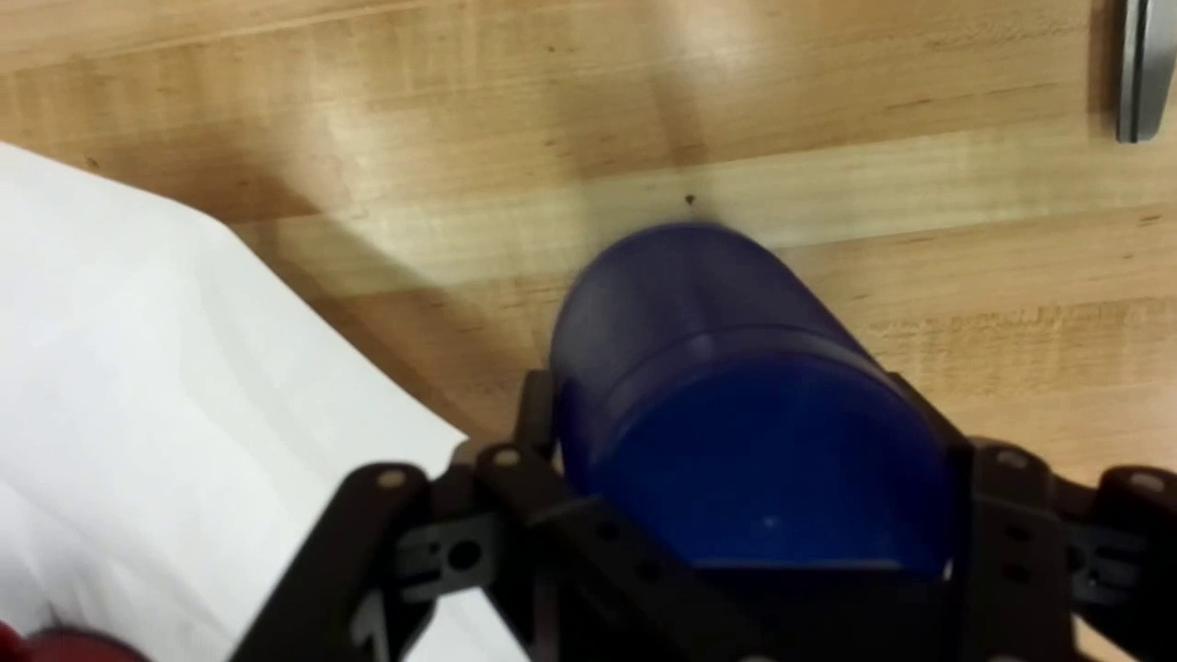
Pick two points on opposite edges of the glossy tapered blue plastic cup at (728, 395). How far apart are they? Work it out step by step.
Real size: about 7.2 cm
Opposite edges: (558, 389), (911, 402)
Size in the image = sqrt((911 - 558)^2 + (402 - 389)^2) = 353 px
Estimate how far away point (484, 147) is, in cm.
19.6
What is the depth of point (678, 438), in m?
0.115
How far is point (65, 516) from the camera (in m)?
0.240
